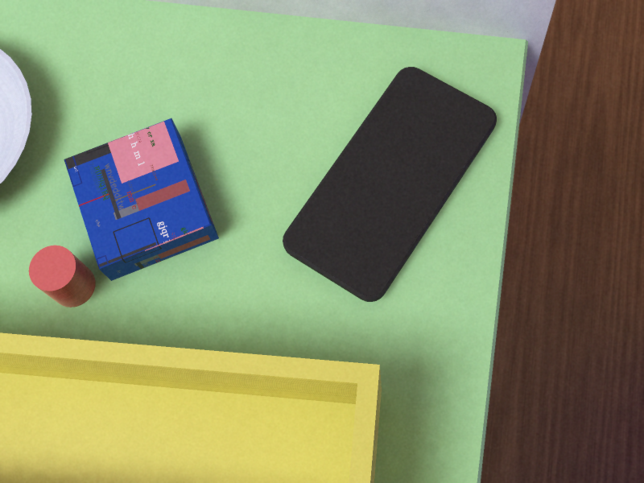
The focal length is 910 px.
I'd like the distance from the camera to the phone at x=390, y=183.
573 millimeters
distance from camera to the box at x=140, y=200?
562 millimeters
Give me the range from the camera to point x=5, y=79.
610 millimeters
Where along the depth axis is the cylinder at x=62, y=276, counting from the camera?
538 millimeters
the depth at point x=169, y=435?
537 millimeters
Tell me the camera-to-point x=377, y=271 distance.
555 millimeters
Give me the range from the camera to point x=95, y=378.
542 millimeters
